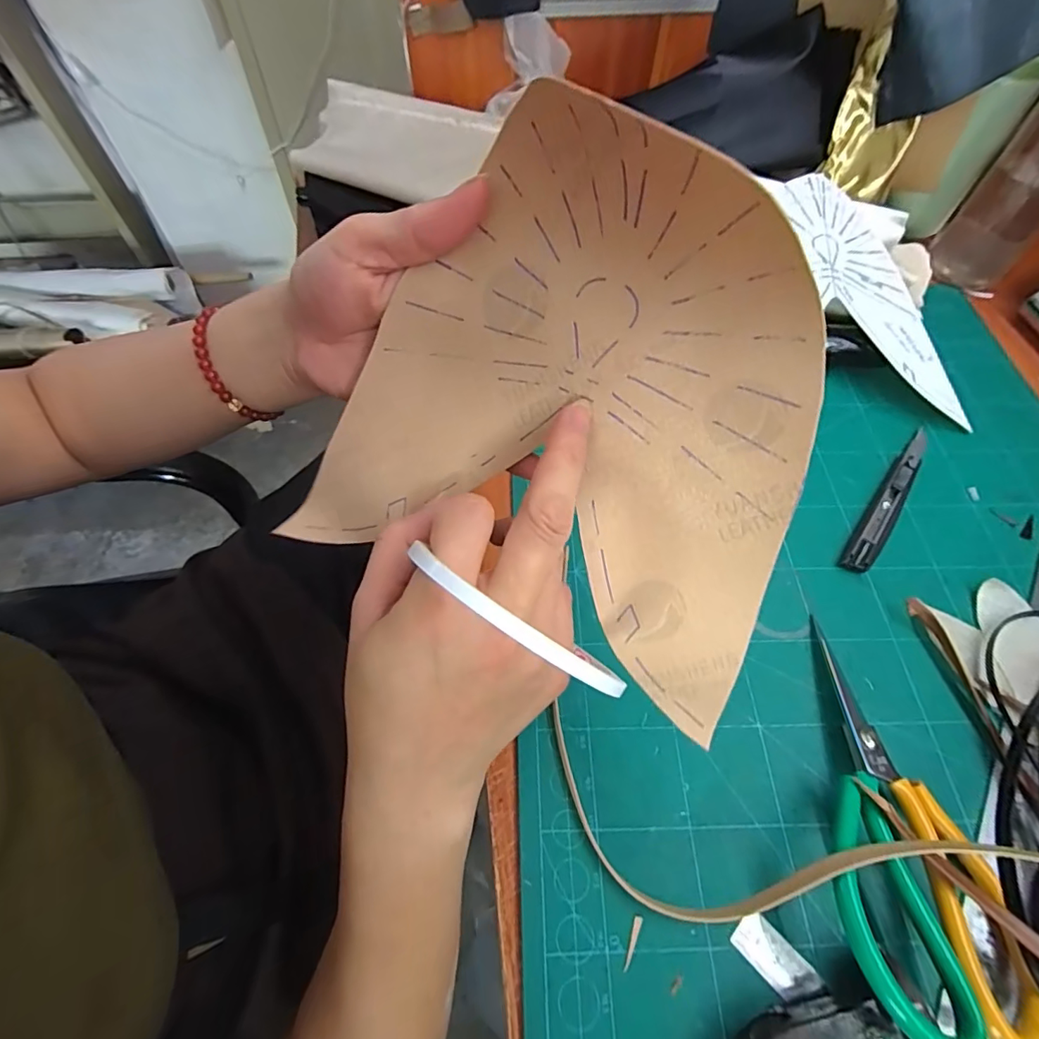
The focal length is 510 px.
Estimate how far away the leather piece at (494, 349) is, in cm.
19.8
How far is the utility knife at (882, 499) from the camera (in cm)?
38.1
